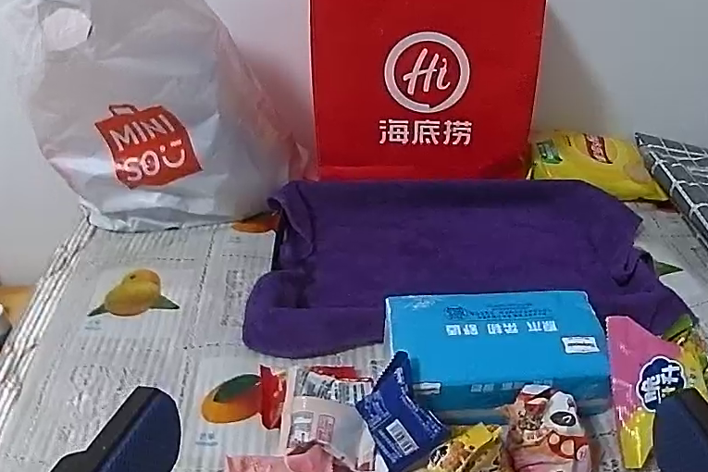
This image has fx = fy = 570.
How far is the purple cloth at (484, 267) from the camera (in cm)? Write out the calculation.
Physical span ≈ 34.2 cm
Opposite edges: (274, 269), (652, 267)
Apparent span = sqrt((652 - 274)^2 + (269 - 267)^2) = 378 px
Distance from the camera = focal length * physical span / apparent span = 570 * 34.2 / 378 = 51.6 cm
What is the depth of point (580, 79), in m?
0.707
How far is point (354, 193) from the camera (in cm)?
59.8
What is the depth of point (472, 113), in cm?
57.6
